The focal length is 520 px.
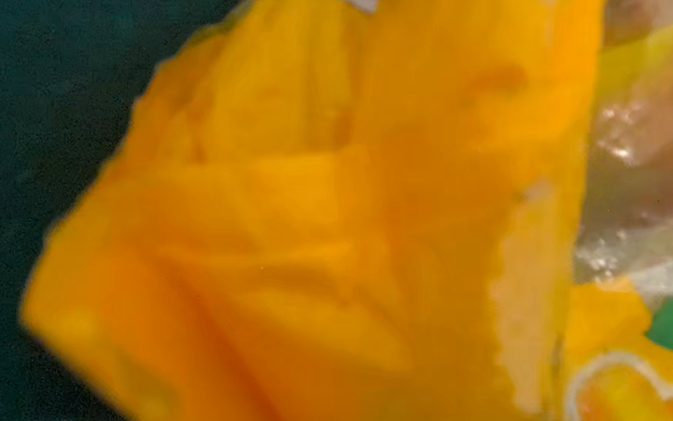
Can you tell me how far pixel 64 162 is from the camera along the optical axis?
0.08 meters

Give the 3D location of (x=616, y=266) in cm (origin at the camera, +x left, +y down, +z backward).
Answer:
(-5.1, 0.9, -9.1)

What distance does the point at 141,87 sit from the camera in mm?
86

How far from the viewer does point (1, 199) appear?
8.0 centimetres

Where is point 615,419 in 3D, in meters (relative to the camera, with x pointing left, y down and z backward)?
(-0.052, 0.036, -0.094)

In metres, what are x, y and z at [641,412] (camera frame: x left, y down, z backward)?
(-0.058, 0.035, -0.096)

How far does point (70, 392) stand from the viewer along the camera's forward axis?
0.299 ft

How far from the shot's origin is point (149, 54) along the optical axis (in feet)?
0.28

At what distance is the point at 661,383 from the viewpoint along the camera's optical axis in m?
0.10

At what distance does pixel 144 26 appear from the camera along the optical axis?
8.4 centimetres

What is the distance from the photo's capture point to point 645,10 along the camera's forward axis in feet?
0.26

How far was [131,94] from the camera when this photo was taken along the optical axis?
0.279ft
